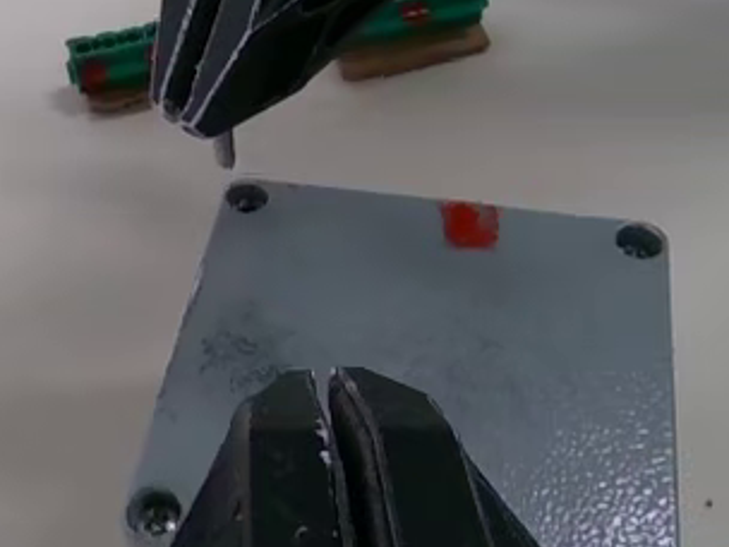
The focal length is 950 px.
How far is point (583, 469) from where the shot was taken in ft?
0.43

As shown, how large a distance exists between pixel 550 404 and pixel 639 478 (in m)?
0.02

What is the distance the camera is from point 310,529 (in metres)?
0.07

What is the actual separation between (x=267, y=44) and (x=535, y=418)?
67 mm

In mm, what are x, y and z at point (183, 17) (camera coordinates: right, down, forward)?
(-28, -40, 146)

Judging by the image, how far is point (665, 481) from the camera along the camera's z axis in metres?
0.13

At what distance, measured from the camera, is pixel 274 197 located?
144 mm

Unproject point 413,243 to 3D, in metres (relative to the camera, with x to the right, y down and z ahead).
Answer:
(0.007, -0.004, 0.149)

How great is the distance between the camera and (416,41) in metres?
0.26

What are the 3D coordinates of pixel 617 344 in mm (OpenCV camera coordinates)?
(37, 11, 145)

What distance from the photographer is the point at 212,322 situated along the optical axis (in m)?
0.14

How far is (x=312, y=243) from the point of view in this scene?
146 millimetres

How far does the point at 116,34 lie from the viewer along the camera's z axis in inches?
9.41

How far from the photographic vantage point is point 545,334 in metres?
0.14

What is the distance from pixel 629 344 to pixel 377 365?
0.04 meters
